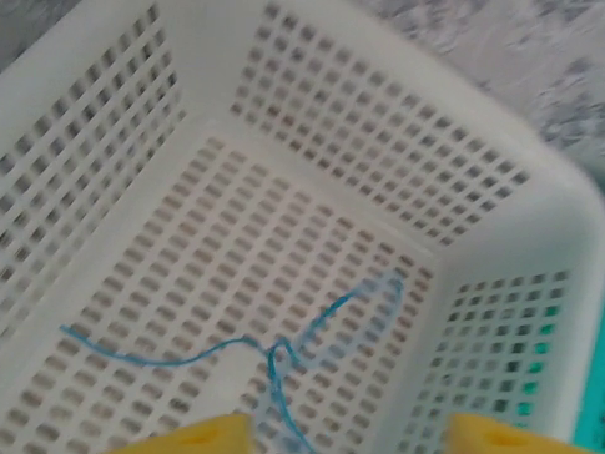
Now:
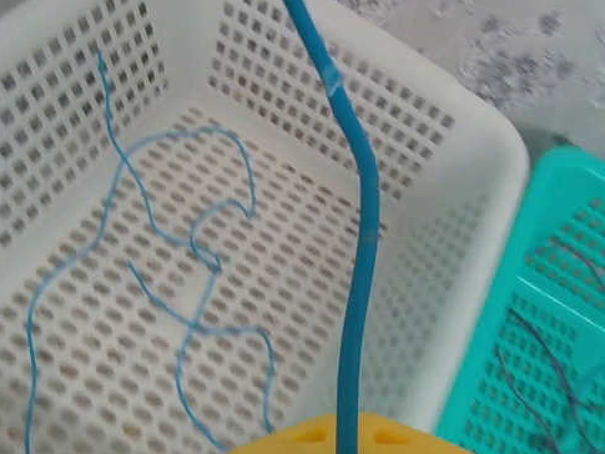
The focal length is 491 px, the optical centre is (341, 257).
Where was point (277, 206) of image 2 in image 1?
[314, 258]
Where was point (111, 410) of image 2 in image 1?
out of view
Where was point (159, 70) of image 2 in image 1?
[175, 100]
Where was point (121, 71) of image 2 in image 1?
[134, 113]
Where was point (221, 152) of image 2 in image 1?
[248, 194]
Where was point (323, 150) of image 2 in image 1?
[366, 191]
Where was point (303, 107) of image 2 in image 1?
[347, 145]
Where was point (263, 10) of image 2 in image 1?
[309, 37]
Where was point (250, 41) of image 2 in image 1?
[288, 70]
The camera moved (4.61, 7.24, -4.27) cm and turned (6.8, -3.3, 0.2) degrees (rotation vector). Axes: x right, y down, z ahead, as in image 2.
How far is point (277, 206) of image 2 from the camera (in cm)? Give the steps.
Match in image 1: (314, 258)
Lens distortion: small
With the camera's turn undone = (314, 258) rotated by (-6.8, 3.3, -0.2) degrees = (342, 317)
Disparity in y = 317 - 206 = 111 px
Pixels from centre = 317 - 257 = 60 px
Depth = (focal length * move down - pixels from centre * move ahead) / disparity = (491 * 7.24 - 60 * (-4.27)) / 111 = (3554.84 - (-256.2)) / 111 = 3811.04 / 111 = 34.3 cm
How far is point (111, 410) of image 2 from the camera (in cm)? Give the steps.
Match in image 1: out of view, so can't triangulate
Depth: about 26.7 cm
